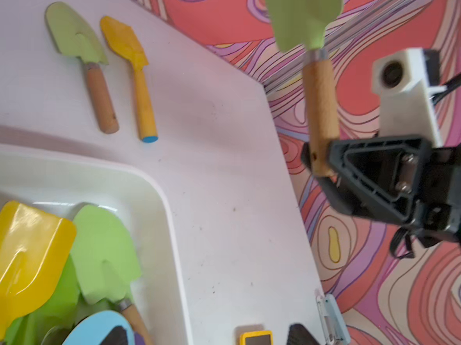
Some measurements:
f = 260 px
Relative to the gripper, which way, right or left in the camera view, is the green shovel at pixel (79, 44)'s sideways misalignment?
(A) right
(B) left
B
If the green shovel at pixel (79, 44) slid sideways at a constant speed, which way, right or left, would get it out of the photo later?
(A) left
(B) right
B
